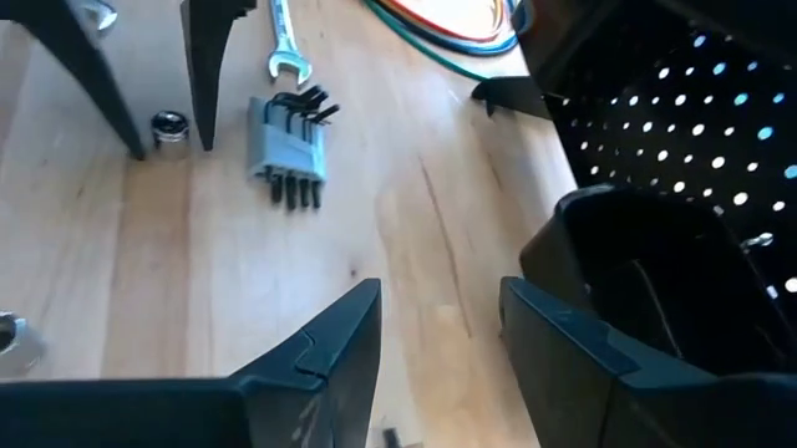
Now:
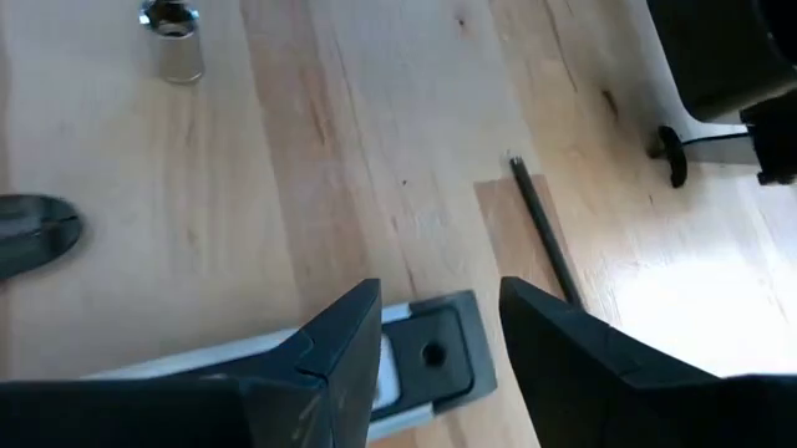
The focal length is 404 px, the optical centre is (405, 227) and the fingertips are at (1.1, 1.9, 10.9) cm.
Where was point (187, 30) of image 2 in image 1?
[8, 345]
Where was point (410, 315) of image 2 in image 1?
out of view
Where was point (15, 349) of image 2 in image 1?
out of view
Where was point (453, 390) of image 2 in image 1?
out of view
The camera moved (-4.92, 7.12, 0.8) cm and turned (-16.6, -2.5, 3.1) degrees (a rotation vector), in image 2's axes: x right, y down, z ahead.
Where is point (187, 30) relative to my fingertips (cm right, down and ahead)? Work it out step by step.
In image 1: (8, 345)
Lens distortion: small
With the camera's turn undone = (8, 345) rotated by (16.6, 2.5, -3.1) degrees = (61, 241)
Disparity in y = 241 - 30 = 211 px
Pixels from centre = 241 - 227 = 14 px
Depth = (focal length × move down - pixels from centre × move ahead) / disparity = (404 × 7.12 - 14 × 0.8) / 211 = (2876.48 - 11.2) / 211 = 2865.28 / 211 = 13.6 cm
Right of the camera = (x - centre x) × depth / focal length = (187 - 405) × 13.6 / 404 = -7.3 cm
Down from the camera = (y - centre y) × depth / focal length = (30 - 227) × 13.6 / 404 = -6.6 cm
From the fingertips = (right, down, depth) - fingertips = (-7.3, -6.6, 13.6) - (1.1, 1.9, 10.9) = (-8.4, -8.5, 2.7) cm
Is that point where the fingertips would close? no
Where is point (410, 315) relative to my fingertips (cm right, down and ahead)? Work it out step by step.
In image 1: out of view, so can't triangulate
Estimated depth ≈ 14.6 cm
Right of the camera = (x - centre x) × depth / focal length = (410 - 405) × 14.6 / 404 = 0.2 cm
Down from the camera = (y - centre y) × depth / focal length = (315 - 227) × 14.6 / 404 = 3.2 cm
From the fingertips = (right, down, depth) - fingertips = (0.2, 3.2, 14.6) - (1.1, 1.9, 10.9) = (-0.9, 1.3, 3.7) cm
Is that point where the fingertips would close? no
